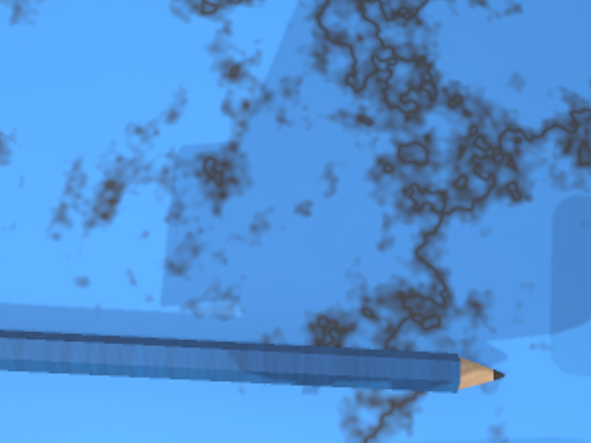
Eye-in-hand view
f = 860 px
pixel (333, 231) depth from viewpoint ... 8 in.
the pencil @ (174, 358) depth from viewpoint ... 7 in.
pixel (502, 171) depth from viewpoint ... 8 in.
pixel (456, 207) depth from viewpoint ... 8 in.
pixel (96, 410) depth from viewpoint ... 7 in.
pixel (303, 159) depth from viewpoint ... 8 in.
